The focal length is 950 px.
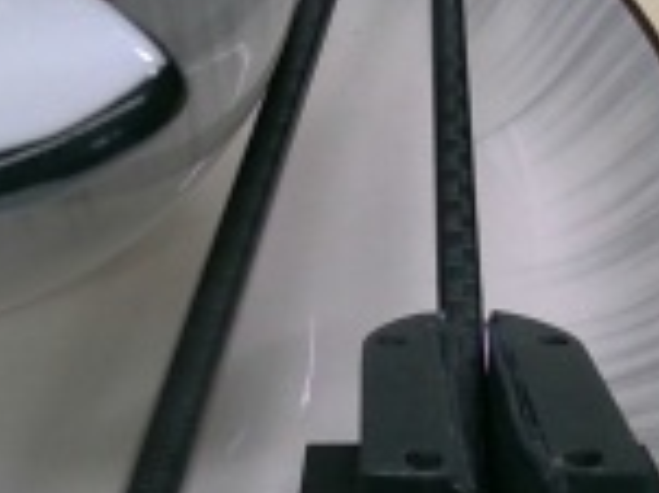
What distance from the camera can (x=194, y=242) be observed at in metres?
0.151

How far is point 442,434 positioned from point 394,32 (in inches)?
4.18

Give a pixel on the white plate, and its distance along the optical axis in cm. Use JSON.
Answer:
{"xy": [578, 163], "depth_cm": 14.6}

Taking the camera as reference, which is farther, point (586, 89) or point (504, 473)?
point (586, 89)

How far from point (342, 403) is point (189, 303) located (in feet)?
0.092

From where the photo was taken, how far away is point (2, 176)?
5.3cm

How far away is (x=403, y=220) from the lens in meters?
0.152

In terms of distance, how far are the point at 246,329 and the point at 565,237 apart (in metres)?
0.050

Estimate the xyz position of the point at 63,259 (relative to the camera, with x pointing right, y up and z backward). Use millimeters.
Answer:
(-30, -2, -108)

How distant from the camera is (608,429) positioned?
79mm

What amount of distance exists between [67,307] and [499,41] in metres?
0.083

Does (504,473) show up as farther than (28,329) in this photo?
No

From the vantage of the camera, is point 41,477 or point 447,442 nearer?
point 447,442

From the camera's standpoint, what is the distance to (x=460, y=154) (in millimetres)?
117

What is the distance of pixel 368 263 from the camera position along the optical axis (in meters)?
0.148

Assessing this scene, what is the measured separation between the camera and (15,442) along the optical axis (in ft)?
0.438

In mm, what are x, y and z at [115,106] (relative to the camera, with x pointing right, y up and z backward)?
(-12, 8, -56)

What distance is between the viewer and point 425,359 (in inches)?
3.64
